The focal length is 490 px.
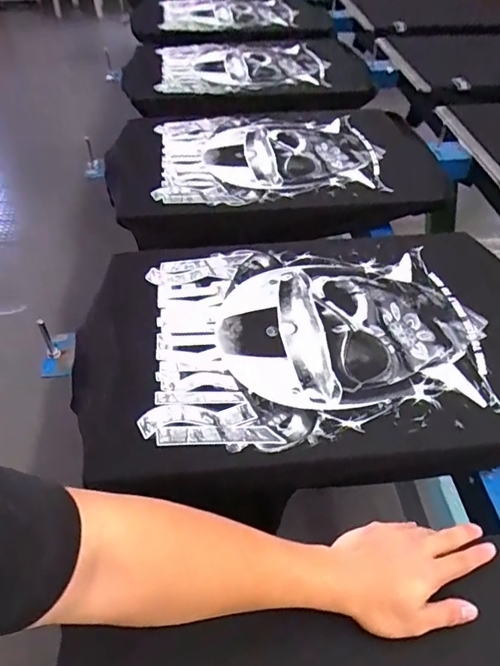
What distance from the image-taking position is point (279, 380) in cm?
63.3

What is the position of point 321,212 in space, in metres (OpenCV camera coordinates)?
(0.135, -0.230, 0.939)

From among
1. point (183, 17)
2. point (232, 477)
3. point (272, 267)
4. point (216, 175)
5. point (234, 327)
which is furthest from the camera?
point (183, 17)

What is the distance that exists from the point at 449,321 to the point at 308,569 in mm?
439

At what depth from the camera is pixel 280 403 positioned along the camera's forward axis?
2.017 ft

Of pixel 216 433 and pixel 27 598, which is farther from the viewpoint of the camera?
pixel 216 433

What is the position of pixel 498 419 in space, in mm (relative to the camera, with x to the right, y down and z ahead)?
(303, 105, 603)

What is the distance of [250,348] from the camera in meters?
0.684

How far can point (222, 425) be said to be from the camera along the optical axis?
1.950ft

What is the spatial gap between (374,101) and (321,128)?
0.271 meters

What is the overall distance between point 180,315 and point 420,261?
1.300 feet

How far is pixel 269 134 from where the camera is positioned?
1.066 m

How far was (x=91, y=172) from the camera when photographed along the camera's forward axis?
103.2 cm

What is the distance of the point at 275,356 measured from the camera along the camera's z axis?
0.665 metres

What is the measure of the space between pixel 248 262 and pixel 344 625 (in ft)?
1.705

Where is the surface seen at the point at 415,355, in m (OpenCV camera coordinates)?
(0.223, 0.030, 0.665)

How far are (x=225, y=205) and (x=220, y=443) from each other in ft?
1.610

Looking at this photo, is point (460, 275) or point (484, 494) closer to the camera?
point (484, 494)

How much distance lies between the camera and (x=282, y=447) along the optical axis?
577 mm

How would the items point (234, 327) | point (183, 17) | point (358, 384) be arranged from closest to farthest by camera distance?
point (358, 384), point (234, 327), point (183, 17)

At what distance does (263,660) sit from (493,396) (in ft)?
1.332

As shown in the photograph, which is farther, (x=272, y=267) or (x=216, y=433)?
(x=272, y=267)

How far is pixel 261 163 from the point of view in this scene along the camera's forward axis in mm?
1004
